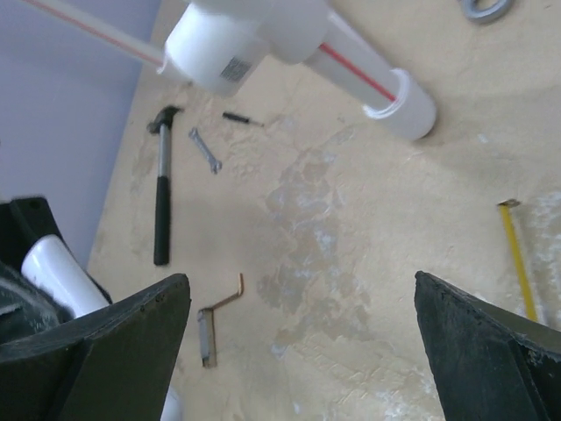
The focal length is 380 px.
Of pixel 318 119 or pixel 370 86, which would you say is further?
pixel 318 119

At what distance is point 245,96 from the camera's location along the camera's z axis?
0.45m

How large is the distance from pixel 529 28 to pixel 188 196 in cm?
39.6

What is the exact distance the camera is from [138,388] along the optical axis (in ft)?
0.34

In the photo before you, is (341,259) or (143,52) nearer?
(341,259)

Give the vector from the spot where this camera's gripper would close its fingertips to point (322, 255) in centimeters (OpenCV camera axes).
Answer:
(2.6, 0.8, 15.9)

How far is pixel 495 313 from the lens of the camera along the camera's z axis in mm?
96

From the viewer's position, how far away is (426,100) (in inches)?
9.18

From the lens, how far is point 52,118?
0.70m

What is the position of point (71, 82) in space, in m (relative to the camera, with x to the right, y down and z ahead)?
(-0.377, -0.231, 0.713)

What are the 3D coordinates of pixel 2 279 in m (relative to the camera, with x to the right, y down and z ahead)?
(-0.164, 0.041, 0.233)

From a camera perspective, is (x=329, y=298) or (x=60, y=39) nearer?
(x=329, y=298)

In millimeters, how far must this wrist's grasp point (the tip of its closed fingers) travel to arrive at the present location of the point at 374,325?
134

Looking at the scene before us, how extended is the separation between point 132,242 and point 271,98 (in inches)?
13.13

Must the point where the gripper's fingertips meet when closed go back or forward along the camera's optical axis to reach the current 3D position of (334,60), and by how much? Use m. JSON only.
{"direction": "forward", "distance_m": 0.038}

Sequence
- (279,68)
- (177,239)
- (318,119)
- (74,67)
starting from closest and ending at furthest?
(318,119)
(279,68)
(177,239)
(74,67)

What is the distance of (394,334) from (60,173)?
686mm

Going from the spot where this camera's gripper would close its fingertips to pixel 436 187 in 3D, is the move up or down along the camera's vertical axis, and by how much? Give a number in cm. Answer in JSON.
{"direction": "up", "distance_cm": 4.4}

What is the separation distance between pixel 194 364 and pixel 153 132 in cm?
36.5

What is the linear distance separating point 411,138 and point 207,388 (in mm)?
304

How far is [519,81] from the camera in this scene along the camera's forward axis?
0.22 meters

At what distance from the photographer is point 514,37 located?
0.750ft

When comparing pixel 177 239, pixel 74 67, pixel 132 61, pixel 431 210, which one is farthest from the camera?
pixel 132 61

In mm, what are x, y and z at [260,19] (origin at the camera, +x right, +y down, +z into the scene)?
(-8, -77, 154)

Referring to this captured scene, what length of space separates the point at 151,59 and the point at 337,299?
42.1cm

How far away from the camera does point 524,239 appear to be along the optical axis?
0.20 metres

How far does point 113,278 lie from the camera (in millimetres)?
623
